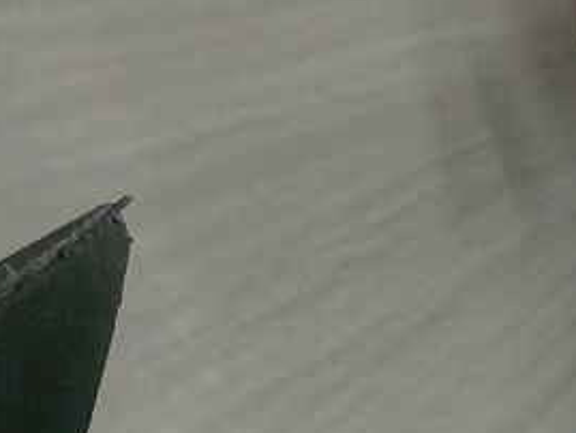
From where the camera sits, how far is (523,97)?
38.9 centimetres

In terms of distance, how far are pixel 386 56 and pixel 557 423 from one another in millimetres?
178

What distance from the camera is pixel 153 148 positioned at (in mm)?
245

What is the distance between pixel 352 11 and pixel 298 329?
0.120 m

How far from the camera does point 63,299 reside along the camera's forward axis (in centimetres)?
12.6

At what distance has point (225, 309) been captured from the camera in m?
0.255

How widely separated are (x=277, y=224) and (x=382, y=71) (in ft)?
0.274

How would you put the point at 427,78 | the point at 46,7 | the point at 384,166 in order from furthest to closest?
the point at 427,78 > the point at 384,166 > the point at 46,7

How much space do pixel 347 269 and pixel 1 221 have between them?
119 millimetres

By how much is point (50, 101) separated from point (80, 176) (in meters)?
0.021

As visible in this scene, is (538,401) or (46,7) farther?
(538,401)

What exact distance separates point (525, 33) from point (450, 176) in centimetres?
10.8

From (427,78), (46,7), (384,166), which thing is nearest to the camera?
(46,7)

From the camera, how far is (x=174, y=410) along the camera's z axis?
0.783ft

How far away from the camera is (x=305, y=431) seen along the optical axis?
10.58 inches

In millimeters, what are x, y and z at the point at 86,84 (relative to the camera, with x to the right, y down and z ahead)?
(-54, -36, 233)

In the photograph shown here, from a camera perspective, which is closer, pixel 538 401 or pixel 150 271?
pixel 150 271

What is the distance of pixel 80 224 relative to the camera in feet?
0.455

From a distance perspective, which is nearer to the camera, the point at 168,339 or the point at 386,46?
the point at 168,339

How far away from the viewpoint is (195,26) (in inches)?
10.26

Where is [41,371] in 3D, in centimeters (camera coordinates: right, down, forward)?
(-3.2, 2.0, 11.9)

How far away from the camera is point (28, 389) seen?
4.55 inches

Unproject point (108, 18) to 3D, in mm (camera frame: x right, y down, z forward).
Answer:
(-50, -56, 240)
